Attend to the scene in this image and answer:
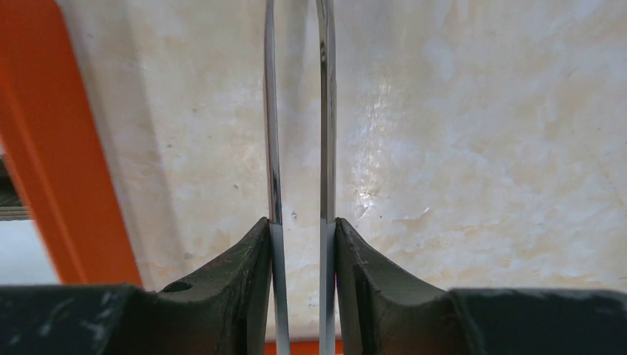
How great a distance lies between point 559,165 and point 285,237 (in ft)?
0.64

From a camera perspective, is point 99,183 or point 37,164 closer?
point 37,164

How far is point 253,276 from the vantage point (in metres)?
0.09

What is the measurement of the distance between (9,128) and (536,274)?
343mm

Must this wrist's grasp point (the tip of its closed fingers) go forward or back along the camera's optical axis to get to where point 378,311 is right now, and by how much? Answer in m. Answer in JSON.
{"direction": "back", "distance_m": 0.094}

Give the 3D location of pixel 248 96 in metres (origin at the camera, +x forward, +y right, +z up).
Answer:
(0.190, -0.039, 0.049)

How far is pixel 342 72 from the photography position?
7.32 inches

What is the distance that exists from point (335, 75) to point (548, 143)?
0.486 feet

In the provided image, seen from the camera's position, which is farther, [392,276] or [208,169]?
[208,169]

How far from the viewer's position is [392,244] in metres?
0.23

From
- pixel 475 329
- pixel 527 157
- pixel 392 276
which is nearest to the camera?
pixel 475 329

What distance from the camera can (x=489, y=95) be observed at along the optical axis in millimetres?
194

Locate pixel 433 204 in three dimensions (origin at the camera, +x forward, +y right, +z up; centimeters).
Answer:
(22.3, 8.4, -1.7)

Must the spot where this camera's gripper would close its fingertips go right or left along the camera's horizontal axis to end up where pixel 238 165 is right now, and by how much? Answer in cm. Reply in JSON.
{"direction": "left", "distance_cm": 4.5}

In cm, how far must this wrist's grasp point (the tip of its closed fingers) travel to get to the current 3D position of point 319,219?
7.4

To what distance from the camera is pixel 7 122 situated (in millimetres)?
136

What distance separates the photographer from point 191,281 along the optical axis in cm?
7.6

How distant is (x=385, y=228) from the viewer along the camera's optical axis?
9.01 inches

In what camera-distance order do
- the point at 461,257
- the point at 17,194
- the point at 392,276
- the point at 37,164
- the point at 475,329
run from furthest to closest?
the point at 461,257 → the point at 17,194 → the point at 37,164 → the point at 392,276 → the point at 475,329

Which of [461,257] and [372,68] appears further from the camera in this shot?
[461,257]

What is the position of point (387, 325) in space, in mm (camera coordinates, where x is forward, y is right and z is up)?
(50, 12, -23)

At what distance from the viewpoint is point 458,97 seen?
0.636 ft

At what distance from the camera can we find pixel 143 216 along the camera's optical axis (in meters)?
0.22

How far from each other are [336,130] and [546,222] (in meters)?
0.17

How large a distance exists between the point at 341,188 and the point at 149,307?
0.596 feet

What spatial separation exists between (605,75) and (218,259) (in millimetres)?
243

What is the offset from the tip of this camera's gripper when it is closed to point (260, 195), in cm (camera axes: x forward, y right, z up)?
(6.7, -3.2, 1.0)
